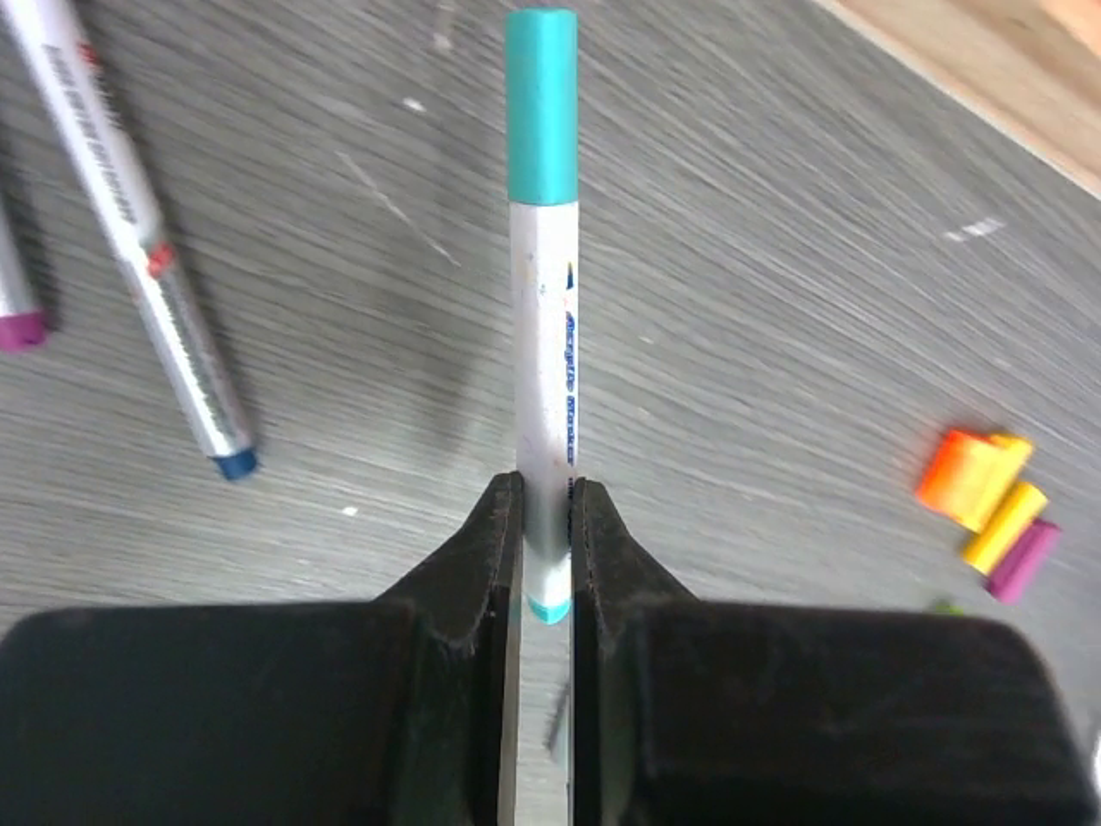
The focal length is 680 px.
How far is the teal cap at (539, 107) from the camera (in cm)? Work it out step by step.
Real size ≈ 1.1 cm
Opposite edges: (506, 107), (577, 107)
Size in the image = 577 − 506 = 71 px
Depth = focal length × real size / size in the image = 680 × 1.1 / 71 = 10.5 cm
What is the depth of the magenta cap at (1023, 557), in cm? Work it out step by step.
Real size ≈ 4.1 cm
Opposite edges: (996, 598), (1047, 522)
Size in the image = √((1047 − 996)² + (598 − 522)²) = 92 px
Depth = focal length × real size / size in the image = 680 × 4.1 / 92 = 30.3 cm
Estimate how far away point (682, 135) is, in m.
0.175
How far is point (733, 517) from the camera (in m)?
0.233
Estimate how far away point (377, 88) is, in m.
0.145
